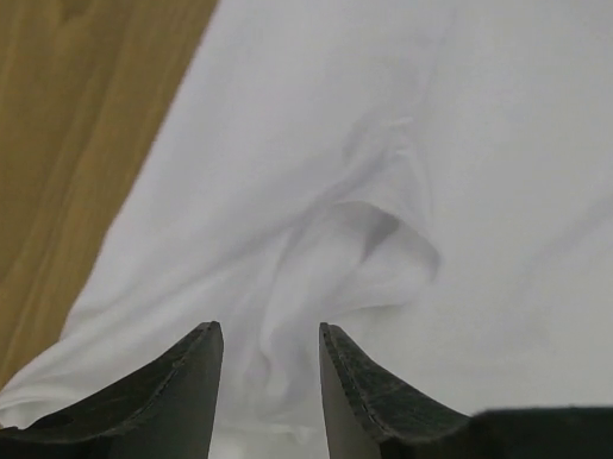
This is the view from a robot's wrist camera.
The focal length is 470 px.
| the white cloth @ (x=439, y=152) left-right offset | Right 85 mm. |
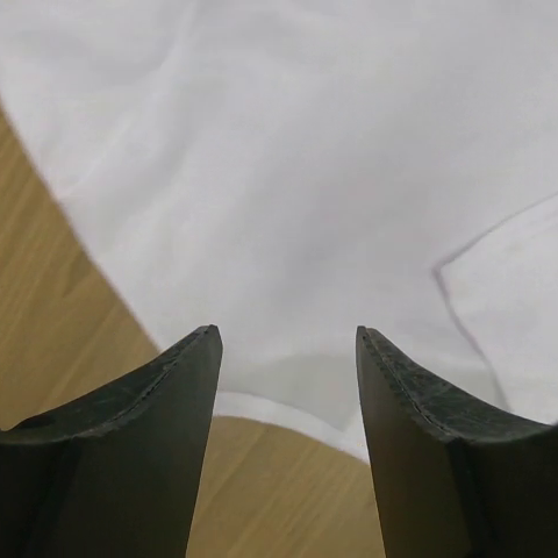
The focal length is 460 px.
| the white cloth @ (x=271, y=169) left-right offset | Left 12 mm. |
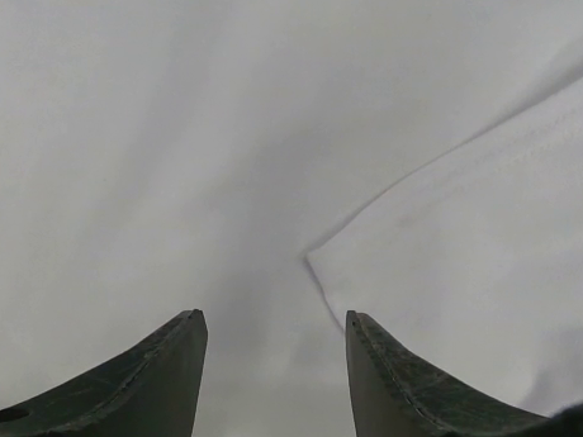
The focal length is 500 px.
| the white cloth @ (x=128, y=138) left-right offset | Left 61 mm. |
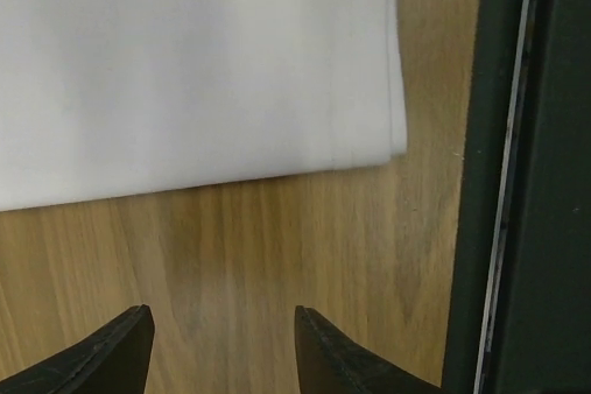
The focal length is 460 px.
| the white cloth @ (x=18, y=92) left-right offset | Left 78 mm. |
